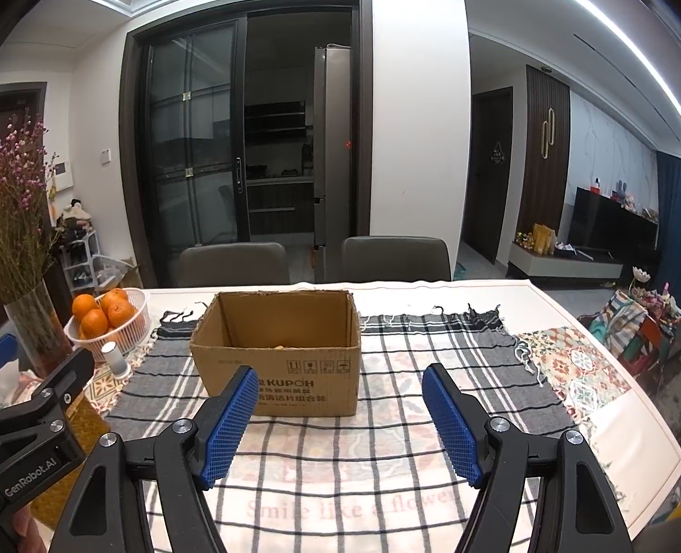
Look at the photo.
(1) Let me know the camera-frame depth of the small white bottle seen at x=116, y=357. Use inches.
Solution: Roughly 16.4 in
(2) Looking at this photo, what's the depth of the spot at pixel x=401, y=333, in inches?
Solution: Roughly 23.8 in
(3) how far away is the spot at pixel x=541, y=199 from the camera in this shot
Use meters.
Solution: Roughly 2.277 m
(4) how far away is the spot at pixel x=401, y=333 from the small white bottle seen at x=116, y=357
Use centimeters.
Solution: Roughly 61.7 cm
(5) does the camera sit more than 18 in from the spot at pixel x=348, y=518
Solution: No
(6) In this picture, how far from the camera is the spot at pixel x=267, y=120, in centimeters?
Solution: Roughly 307.9 cm
